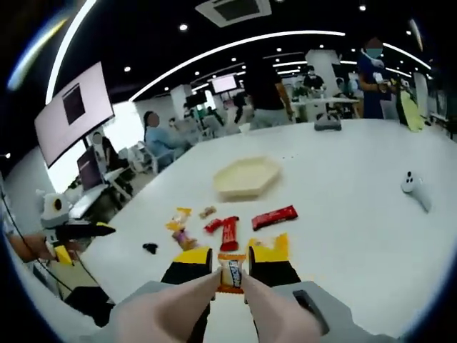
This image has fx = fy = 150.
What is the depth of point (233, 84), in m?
2.622
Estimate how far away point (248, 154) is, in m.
0.678
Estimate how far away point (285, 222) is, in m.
0.284
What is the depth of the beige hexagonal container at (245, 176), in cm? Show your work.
Real size ≈ 20.6 cm
Edge pixels: (213, 182), (279, 174)
Apparent size = √((279 − 213)² + (182 − 174)²) = 66 px
Distance from the camera = focal length × real size / apparent size = 150 × 20.6 / 66 = 46.8 cm
